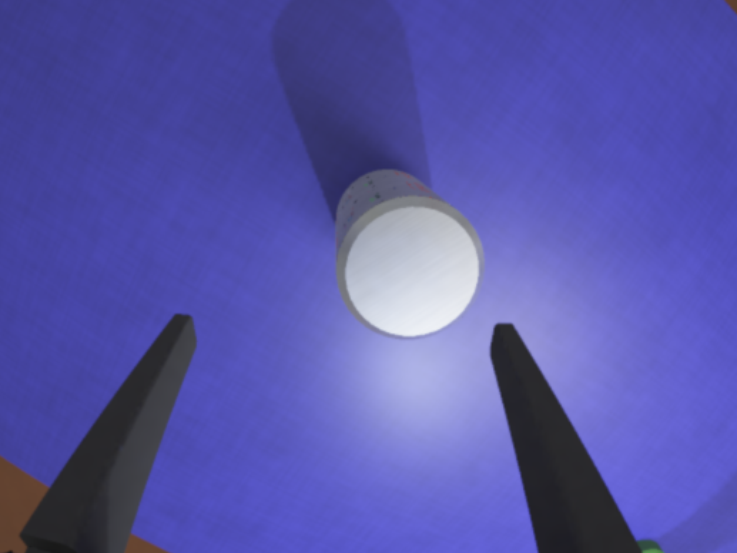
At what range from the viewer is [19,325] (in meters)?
0.345

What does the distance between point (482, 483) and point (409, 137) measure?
0.288 meters

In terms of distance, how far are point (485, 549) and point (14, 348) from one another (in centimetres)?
45.2

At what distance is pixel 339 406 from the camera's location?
37.9 centimetres

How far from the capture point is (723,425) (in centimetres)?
41.9

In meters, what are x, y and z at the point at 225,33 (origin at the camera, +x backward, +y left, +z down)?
(-0.296, 0.090, -0.154)

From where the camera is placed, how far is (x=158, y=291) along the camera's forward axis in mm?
344

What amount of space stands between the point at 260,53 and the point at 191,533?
0.400 meters

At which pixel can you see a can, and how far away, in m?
(405, 257), 0.220 m

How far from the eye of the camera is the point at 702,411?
1.344ft

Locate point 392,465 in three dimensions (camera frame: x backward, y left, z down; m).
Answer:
(-0.399, -0.019, 0.151)

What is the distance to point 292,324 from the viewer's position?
357 mm

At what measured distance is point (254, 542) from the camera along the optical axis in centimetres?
41.8

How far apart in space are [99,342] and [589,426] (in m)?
0.400

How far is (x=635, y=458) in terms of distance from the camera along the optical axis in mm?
418
